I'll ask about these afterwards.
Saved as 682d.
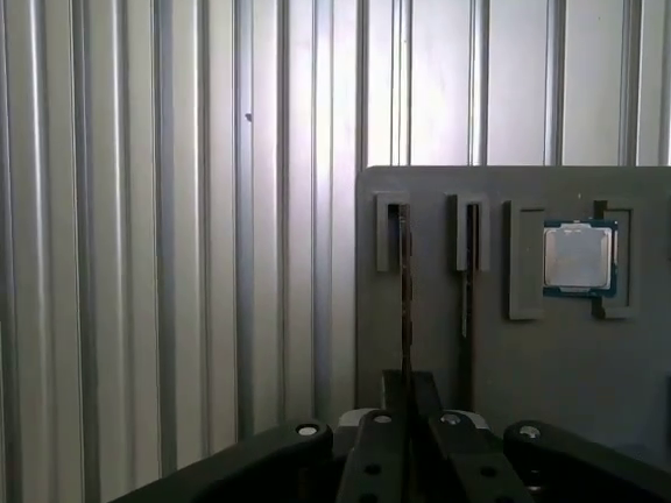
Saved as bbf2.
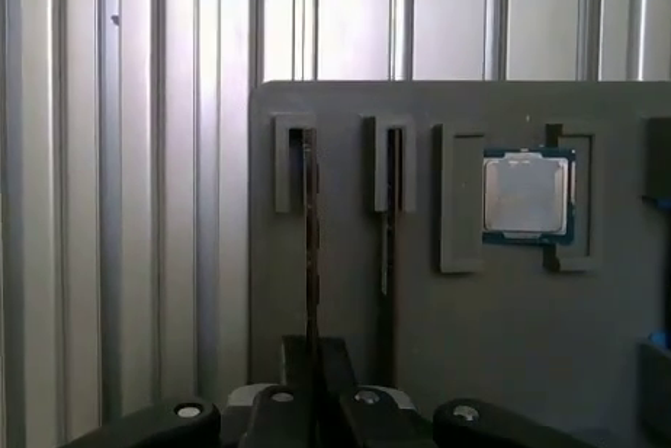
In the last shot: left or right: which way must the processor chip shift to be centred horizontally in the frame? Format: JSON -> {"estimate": "left"}
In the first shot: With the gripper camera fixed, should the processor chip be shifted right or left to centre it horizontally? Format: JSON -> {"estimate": "left"}
